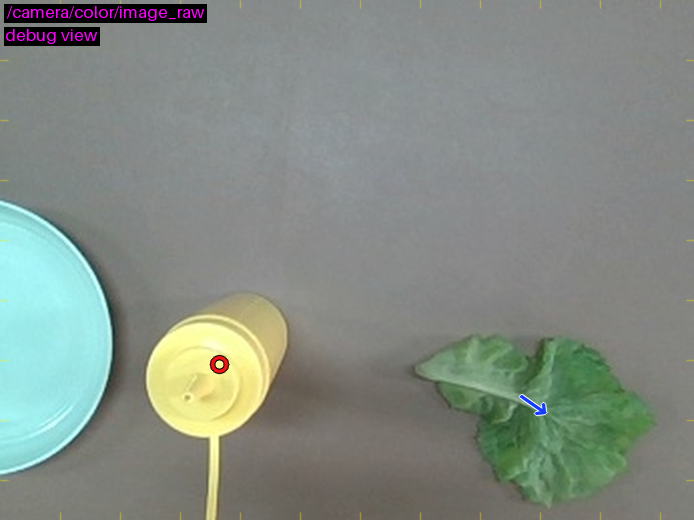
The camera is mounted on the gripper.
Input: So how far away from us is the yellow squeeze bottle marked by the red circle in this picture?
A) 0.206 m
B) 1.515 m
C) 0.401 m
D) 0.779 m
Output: C) 0.401 m
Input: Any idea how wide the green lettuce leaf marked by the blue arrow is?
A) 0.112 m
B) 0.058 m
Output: A) 0.112 m
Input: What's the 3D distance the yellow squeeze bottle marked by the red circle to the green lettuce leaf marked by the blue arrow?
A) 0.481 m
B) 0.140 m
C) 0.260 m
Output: C) 0.260 m
